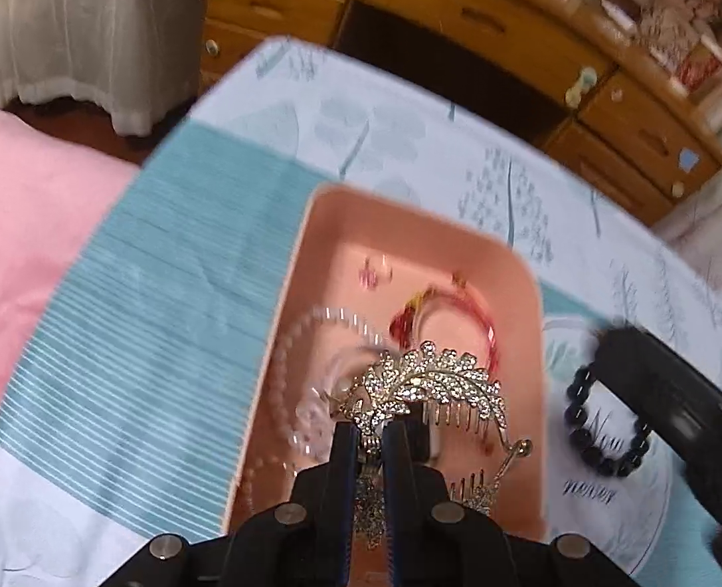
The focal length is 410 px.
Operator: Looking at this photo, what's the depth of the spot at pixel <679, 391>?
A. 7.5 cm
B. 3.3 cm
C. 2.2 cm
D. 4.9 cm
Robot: A.
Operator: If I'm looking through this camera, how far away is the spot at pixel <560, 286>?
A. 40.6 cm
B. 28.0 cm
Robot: B.
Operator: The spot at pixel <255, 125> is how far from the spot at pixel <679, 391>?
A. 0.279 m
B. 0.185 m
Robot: A.
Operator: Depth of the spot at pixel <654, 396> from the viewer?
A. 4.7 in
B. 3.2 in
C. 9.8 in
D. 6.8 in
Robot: B.
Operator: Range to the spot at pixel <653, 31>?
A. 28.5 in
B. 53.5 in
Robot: A.
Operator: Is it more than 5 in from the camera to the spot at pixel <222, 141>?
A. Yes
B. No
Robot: A.
